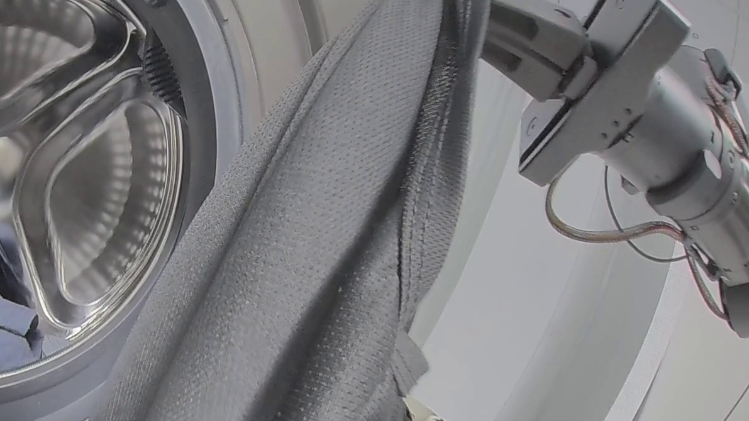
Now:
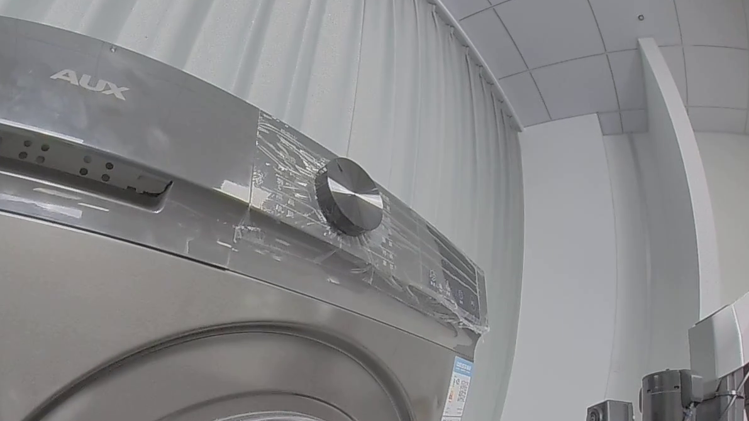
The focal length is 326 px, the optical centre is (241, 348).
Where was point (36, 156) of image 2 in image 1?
out of view
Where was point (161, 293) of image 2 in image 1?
out of view
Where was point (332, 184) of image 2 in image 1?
out of view
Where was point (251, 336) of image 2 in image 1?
out of view
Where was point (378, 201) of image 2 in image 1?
out of view
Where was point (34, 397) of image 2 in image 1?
out of view
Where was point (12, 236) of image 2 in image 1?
out of view
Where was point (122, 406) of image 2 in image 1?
out of view
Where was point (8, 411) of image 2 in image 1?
out of view
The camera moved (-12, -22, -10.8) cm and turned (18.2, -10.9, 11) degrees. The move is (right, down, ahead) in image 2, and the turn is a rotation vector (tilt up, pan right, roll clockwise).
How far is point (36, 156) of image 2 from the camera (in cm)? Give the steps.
Same point in image 1: out of view, so can't triangulate
Estimated depth ≈ 13.5 cm
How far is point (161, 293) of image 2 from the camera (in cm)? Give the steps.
Same point in image 1: out of view, so can't triangulate
Estimated depth ≈ 17.8 cm
